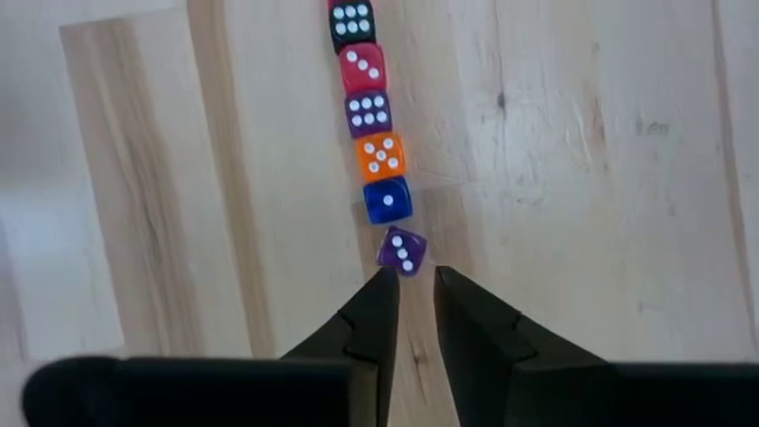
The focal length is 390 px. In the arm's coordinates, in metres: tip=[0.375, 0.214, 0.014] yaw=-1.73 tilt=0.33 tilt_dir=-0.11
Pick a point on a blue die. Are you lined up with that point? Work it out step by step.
Blue die: pixel (386, 193)
Where the gripper would land: (415, 271)
Error right in the image ≈ -0.009 m
Error up in the image ≈ 0.025 m
Image right, in the arm's axes = (cos(yaw), sin(yaw)) = (cos(-1.73), sin(-1.73)) = (-0.159, -0.987)
Image up, in the arm's axes = (-sin(yaw), cos(yaw)) = (0.987, -0.159)
Move = error right × image right + error up × image up = -0.009 × (-0.159, -0.987) + 0.025 × (0.987, -0.159) = (0.026, 0.005) m
Goal = tip + move = (0.375, 0.214) + (0.026, 0.005) = (0.401, 0.219) m
Length of the move = √(0.026² + 0.005²) = 0.026 m
Lined up (within 0.02 m)? 0.026 ≥ 0.02, so no
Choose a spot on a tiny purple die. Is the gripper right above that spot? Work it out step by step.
Tiny purple die: pixel (404, 244)
Where the gripper would land: (415, 271)
Error right in the image ≈ -0.003 m
Error up in the image ≈ 0.009 m
Image right, in the arm's axes = (cos(yaw), sin(yaw)) = (cos(-1.73), sin(-1.73)) = (-0.159, -0.987)
Image up, in the arm's axes = (-sin(yaw), cos(yaw)) = (0.987, -0.159)
Move = error right × image right + error up × image up = -0.003 × (-0.159, -0.987) + 0.009 × (0.987, -0.159) = (0.009, 0.002) m
Goal = tip + move = (0.375, 0.214) + (0.009, 0.002) = (0.384, 0.216) m
Length of the move = √(0.009² + 0.002²) = 0.009 m
Lined up (within 0.02 m)? 0.009 < 0.02, so yes
